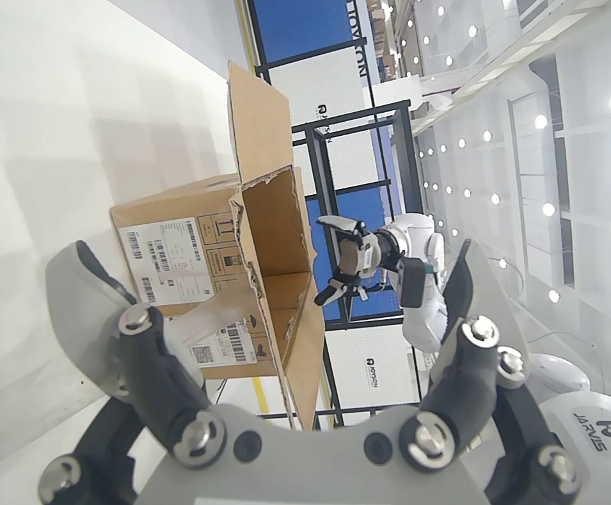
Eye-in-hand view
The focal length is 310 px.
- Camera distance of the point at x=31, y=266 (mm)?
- 260 millimetres
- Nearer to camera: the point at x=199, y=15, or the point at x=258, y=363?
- the point at x=258, y=363
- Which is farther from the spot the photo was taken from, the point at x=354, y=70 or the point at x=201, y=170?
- the point at x=354, y=70
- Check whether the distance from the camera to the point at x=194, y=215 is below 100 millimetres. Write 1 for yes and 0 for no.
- 0
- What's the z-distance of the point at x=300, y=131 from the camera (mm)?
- 1075 millimetres
